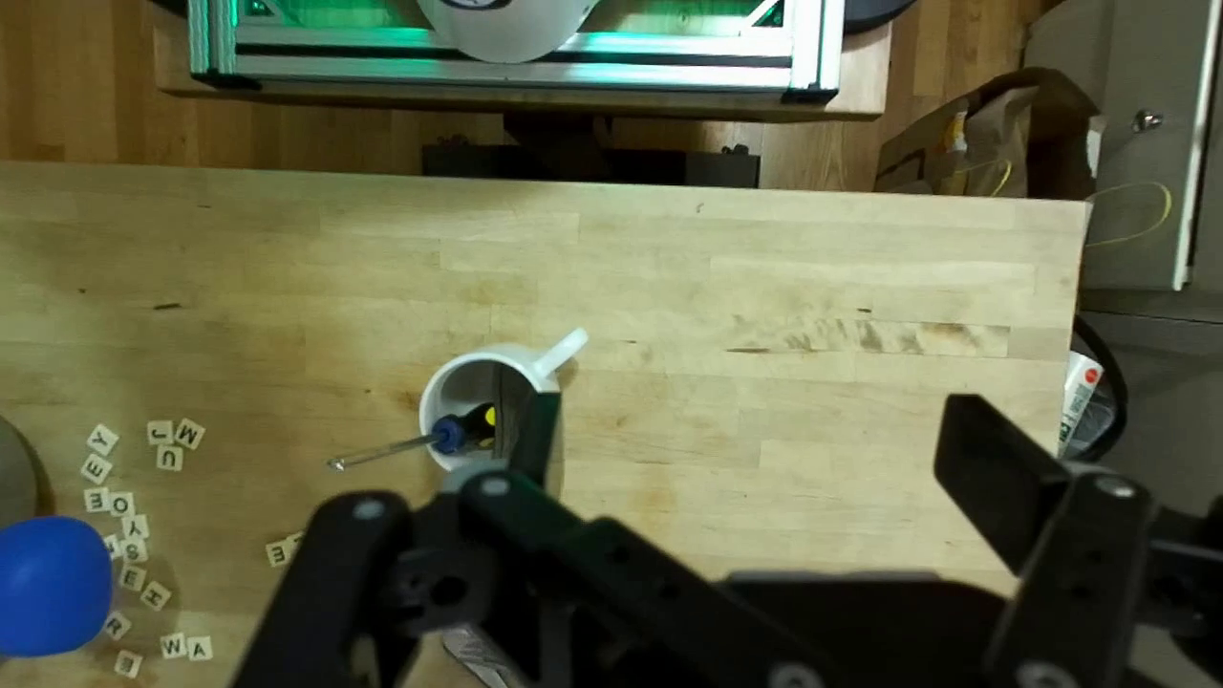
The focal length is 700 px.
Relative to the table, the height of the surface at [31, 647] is 16.7 cm.
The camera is 52.2 cm above the table.
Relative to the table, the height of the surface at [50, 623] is 16.4 cm.
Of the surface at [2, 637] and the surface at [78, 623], the surface at [2, 637] is higher.
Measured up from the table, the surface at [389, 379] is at 0.0 cm.
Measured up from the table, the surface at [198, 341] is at 0.0 cm.
